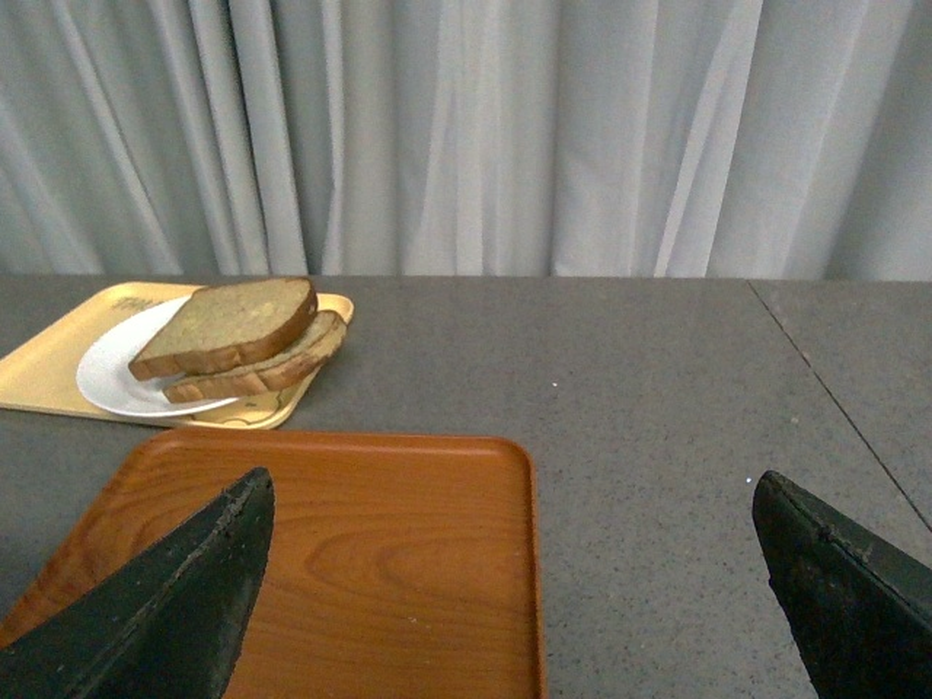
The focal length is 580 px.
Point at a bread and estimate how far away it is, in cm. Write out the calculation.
Pixel: (230, 326)
Endpoints: (152, 338), (312, 315)
Apparent size = sqrt((312 - 152)^2 + (338 - 315)^2) = 162 px
Actual size ≈ 13.1 cm
Distance from the camera = focal length * actual size / apparent size = 580 * 13.1 / 162 = 46.9 cm
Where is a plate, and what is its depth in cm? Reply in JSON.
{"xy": [108, 385], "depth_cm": 49.8}
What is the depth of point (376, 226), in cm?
68.7
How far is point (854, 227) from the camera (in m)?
0.666
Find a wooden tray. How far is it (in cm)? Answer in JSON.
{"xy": [402, 589], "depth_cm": 34.8}
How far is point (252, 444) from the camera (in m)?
0.456
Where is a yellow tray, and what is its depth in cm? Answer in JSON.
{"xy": [37, 372], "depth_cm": 55.0}
